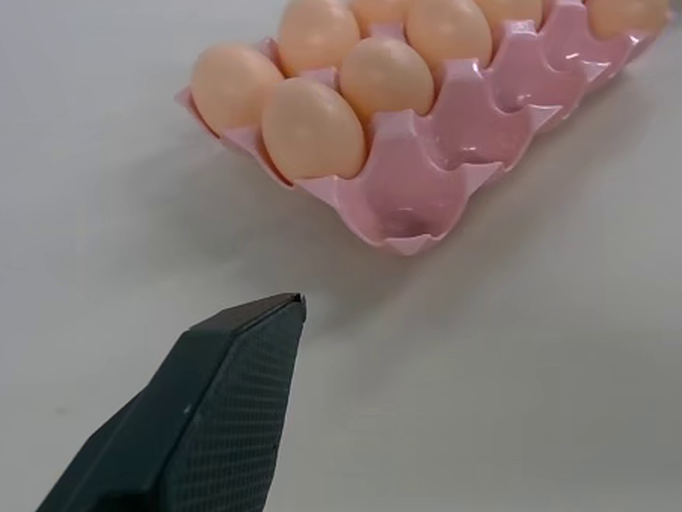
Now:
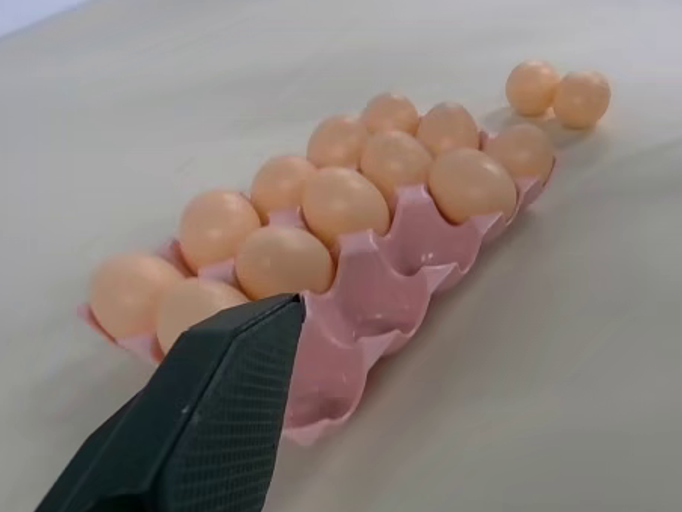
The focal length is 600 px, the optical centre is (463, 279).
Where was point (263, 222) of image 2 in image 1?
[364, 34]
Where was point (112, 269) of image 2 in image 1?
[216, 60]
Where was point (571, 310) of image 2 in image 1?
[654, 173]
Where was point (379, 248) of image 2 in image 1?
[484, 78]
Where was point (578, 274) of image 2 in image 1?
[664, 138]
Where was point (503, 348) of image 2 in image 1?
[586, 199]
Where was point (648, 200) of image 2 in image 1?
out of view
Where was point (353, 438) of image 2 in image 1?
[440, 262]
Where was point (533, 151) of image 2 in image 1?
[644, 1]
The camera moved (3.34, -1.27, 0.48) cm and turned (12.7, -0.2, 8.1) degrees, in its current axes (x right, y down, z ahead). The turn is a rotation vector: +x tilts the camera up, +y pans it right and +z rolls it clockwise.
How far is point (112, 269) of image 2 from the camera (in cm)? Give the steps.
In image 1: (216, 60)
Lens distortion: small
Corrected for the turn = (216, 60) rotated by (-12.7, 0.2, -8.1) degrees = (212, 236)
Shift in x = 212 − 112 = 100 px
Pixels from centre = 212 − 463 = -251 px
Depth = (focal length × move right − pixels from centre × move ahead) / shift = (600 × 3.34 − (-251) × 0.48) / 100 = (2004 − (-120.48)) / 100 = 2124.48 / 100 = 21.2 cm
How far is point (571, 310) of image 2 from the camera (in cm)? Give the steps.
In image 1: (654, 173)
Lens distortion: small
Corrected for the turn = (654, 173) rotated by (-12.7, 0.2, -8.1) degrees = (645, 281)
Shift in x = 645 − 571 = 74 px
Pixels from centre = 645 − 463 = 182 px
Depth = (focal length × move right − pixels from centre × move ahead) / shift = (600 × 3.34 − 182 × 0.48) / 74 = (2004 − 87.36) / 74 = 1916.64 / 74 = 25.9 cm
